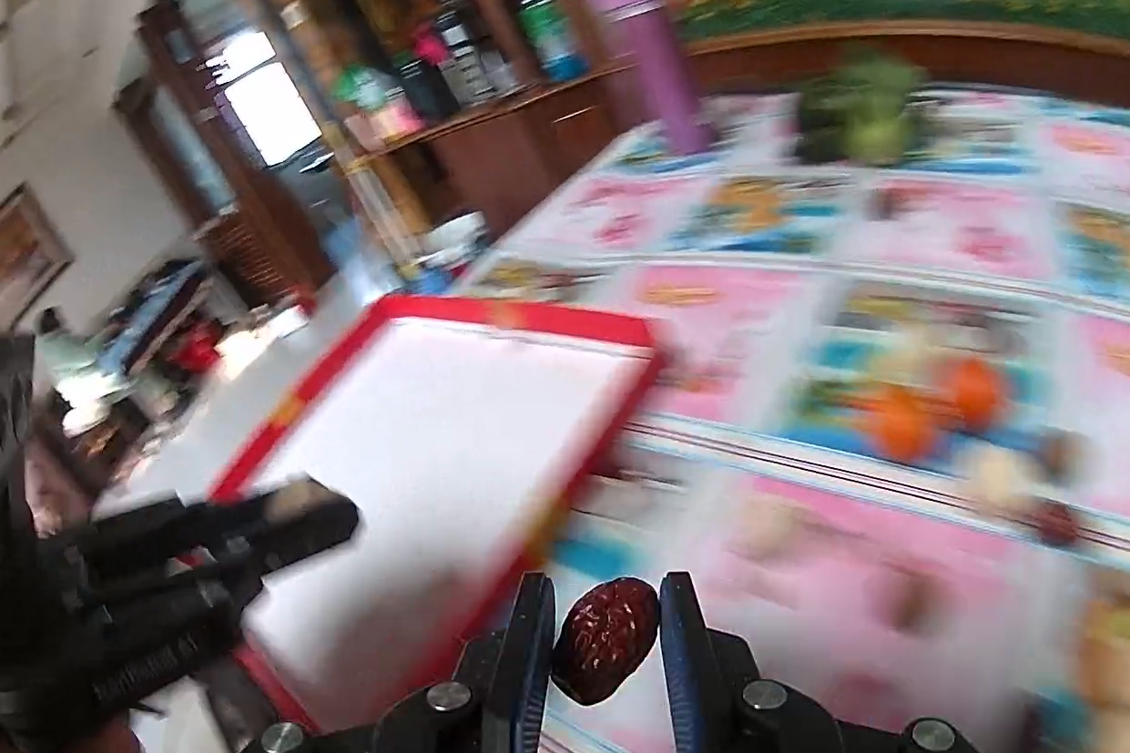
1. I'd like to know the width of the small dark date @ (609,630). (Unit: cm) Tell me briefly.
The width across the small dark date @ (609,630) works out to 2.0 centimeters.
2. I'd like the distance from the camera to the small dark date @ (609,630). (Unit: cm) Tell me briefly.
From the lens, the small dark date @ (609,630) is about 11.7 centimeters away.
